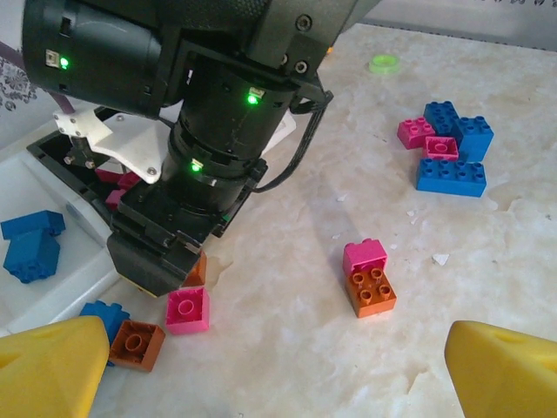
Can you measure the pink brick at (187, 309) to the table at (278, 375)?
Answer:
9.2 cm
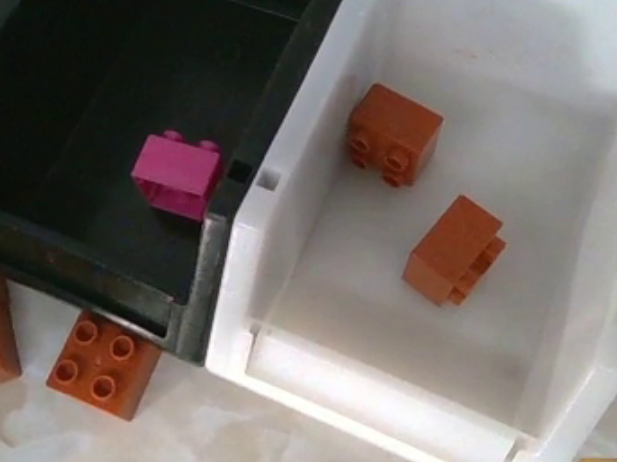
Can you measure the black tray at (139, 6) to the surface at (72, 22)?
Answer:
5.3 cm
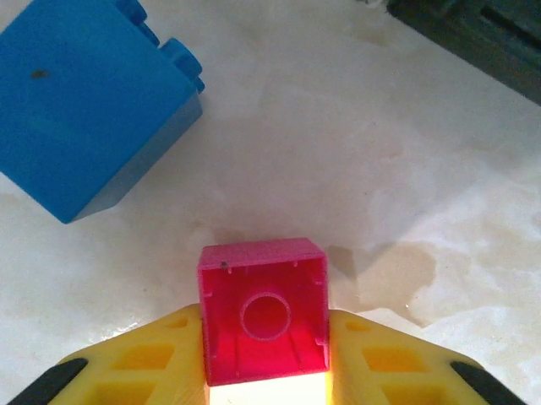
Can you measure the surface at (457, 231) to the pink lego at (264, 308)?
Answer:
7.4 cm
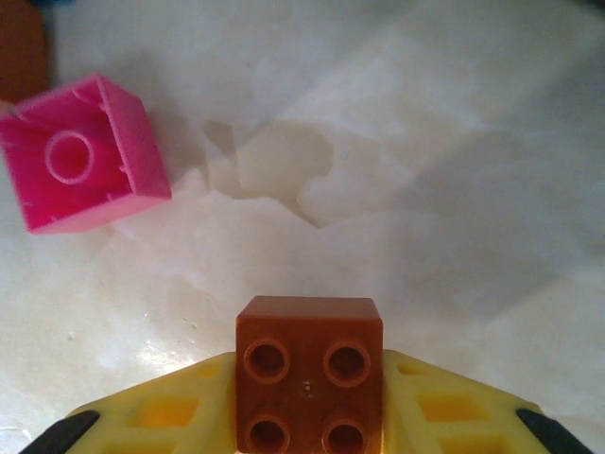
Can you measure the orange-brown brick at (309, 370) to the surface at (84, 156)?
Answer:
8.0 cm
